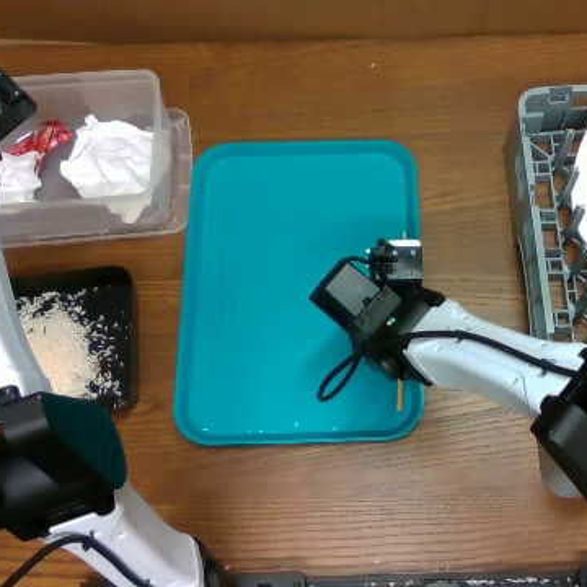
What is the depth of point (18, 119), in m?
0.656
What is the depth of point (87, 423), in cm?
47.9
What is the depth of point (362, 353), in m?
0.848
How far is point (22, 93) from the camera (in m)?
0.675
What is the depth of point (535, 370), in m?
0.527
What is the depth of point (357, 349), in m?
0.847
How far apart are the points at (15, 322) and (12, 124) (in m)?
0.268
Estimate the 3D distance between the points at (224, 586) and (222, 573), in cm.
1.4
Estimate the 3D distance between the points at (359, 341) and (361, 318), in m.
0.134
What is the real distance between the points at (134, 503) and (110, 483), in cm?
11.4
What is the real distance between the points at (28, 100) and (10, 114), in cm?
3.3
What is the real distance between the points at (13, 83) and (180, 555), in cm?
44.7
